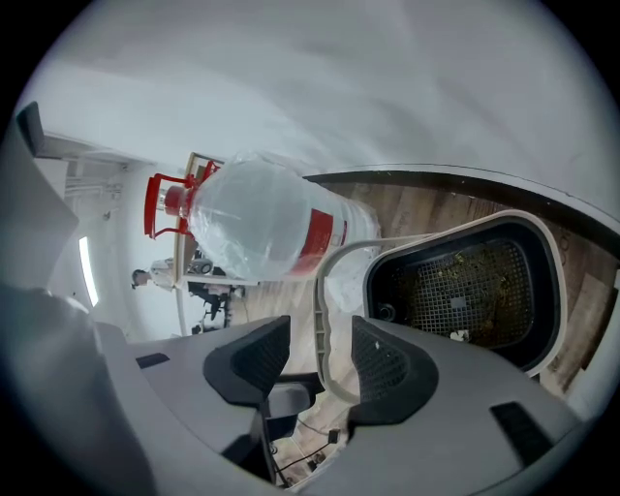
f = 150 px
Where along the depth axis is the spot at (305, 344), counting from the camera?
It's 27.0 in away.
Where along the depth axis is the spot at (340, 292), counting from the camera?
It's 18.7 in away.
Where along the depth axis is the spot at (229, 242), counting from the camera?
It's 8.8 in away.
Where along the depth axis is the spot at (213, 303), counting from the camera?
It's 111.3 in away.
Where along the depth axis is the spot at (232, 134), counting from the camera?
It's 15.3 in away.
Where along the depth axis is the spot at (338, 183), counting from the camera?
It's 22.9 in away.
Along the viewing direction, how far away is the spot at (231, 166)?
That's 8.6 in.
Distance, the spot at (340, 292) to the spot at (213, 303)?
Looks like 139.9 in.
